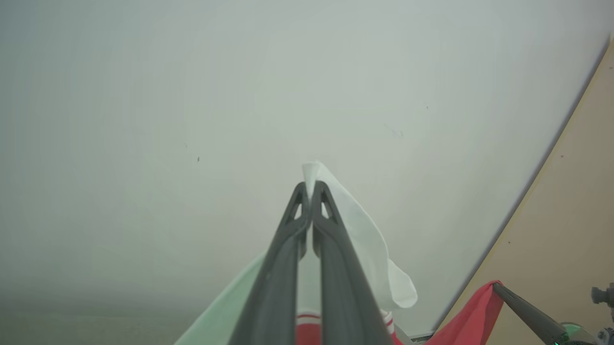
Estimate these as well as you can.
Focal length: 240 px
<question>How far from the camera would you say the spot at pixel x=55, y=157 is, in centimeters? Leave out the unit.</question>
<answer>34.9</answer>
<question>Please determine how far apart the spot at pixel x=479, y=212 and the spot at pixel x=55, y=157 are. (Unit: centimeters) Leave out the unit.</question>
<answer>120.0</answer>
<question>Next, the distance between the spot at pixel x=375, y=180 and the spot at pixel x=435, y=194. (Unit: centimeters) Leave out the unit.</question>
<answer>27.1</answer>
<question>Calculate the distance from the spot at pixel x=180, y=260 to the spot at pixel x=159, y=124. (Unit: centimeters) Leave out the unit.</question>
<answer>28.5</answer>
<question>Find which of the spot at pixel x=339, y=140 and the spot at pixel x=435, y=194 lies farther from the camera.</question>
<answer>spot at pixel x=435, y=194</answer>
